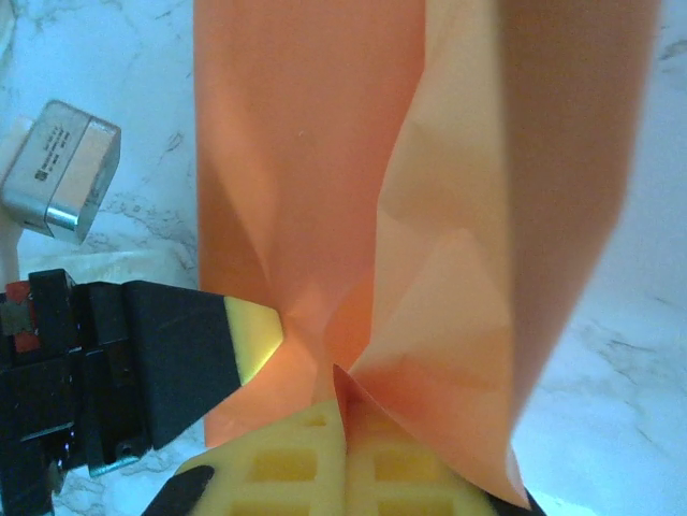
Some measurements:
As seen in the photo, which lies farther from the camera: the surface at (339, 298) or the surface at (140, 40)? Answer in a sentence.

Out of the surface at (339, 298) and the surface at (140, 40), the one further from the camera is the surface at (140, 40).

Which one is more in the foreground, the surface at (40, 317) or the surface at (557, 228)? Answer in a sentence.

Between the surface at (40, 317) and the surface at (557, 228), the lens is nearest to the surface at (40, 317).

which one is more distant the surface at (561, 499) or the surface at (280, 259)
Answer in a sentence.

Of the surface at (561, 499) and the surface at (280, 259), the one sitting further away is the surface at (280, 259).

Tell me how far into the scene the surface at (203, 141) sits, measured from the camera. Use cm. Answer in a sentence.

Seen from the camera, the surface at (203, 141) lies at a depth of 21.7 cm.

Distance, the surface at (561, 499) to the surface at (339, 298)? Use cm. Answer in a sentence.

The real-world distance between the surface at (561, 499) and the surface at (339, 298) is approximately 11.7 cm.

